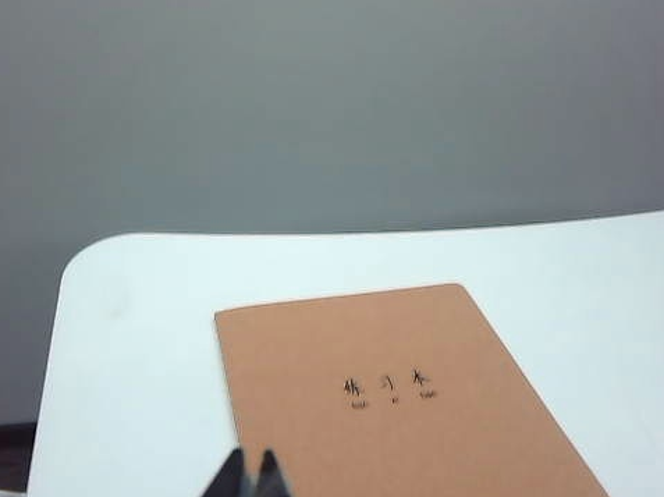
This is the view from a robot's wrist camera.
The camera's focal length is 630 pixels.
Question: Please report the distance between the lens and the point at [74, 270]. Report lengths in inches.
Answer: 17.4

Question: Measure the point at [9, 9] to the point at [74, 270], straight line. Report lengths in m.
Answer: 0.375

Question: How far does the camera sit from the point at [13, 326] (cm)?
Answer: 92.5

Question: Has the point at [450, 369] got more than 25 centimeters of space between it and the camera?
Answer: Yep.

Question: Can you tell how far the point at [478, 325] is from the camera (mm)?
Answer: 435

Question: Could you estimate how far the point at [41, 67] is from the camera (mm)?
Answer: 695

